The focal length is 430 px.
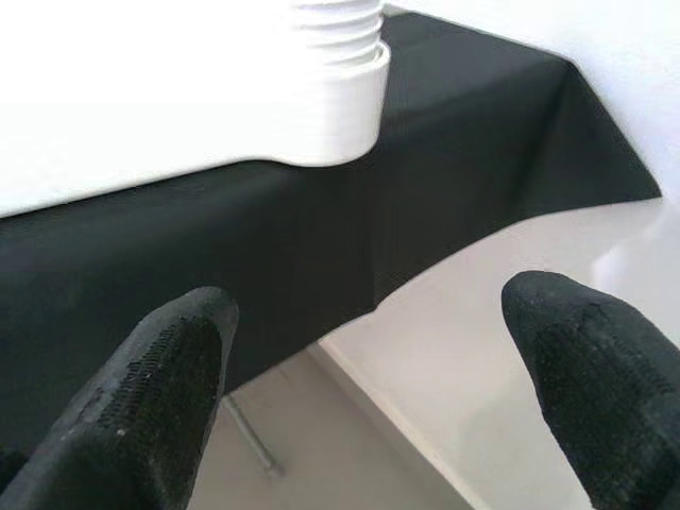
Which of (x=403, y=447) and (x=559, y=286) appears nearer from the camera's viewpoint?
(x=559, y=286)

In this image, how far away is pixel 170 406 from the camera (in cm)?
6.7

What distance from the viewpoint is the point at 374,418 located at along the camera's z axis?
0.850 meters

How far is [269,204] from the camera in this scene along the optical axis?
0.225 metres

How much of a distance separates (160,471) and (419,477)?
35.31 inches

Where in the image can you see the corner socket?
(340, 96)

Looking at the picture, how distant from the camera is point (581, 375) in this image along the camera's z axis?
0.072 meters

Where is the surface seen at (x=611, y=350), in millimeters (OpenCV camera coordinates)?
(41, 15, 66)

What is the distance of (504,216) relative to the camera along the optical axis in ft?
1.208

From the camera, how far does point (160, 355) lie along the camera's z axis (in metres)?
0.068

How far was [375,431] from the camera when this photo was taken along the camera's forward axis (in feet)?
2.898

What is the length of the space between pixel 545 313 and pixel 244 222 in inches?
6.58

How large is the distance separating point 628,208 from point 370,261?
21.4 centimetres

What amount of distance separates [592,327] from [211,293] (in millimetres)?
73

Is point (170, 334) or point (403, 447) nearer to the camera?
point (170, 334)

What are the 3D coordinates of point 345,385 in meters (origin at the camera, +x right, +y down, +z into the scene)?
(0.004, 0.267, 0.887)

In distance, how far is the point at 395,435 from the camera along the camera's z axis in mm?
841

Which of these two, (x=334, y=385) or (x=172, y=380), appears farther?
(x=334, y=385)
